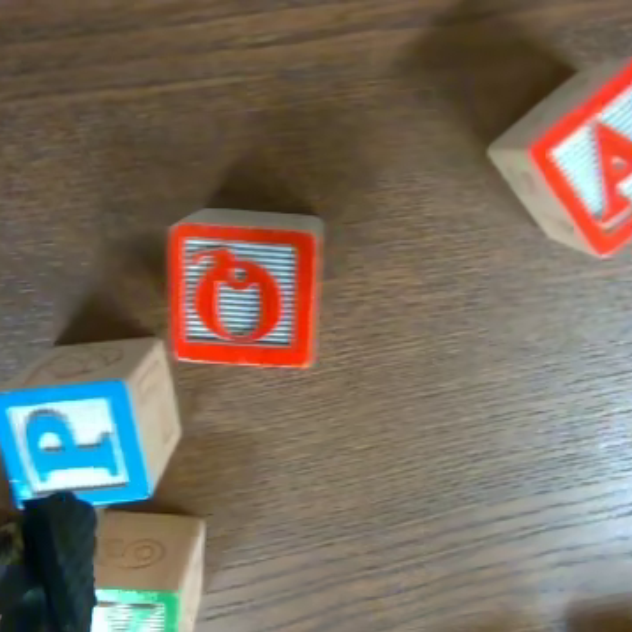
how far left or right do the fingers have to go to be in line with the cube at (83, 415)
I need it in centimeters. Answer in JSON. Count right as positive.

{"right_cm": -6.3}

remaining fingertip advance to the cube at (83, 415)? I need it in centimeters. Answer in JSON.

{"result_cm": 3.2}

